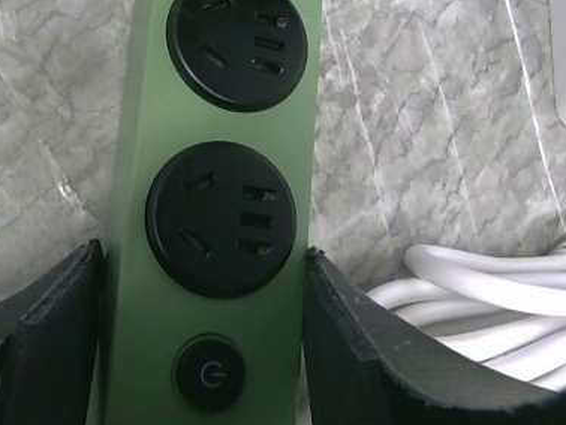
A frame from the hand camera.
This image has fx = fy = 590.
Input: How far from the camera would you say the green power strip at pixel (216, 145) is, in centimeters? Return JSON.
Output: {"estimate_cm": 12.8}
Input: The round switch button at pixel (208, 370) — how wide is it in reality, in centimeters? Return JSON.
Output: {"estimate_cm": 1.5}
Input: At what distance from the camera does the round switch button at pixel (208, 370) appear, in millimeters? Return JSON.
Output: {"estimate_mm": 123}
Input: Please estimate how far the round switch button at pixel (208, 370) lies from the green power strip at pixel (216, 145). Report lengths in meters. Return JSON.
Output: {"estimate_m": 0.048}
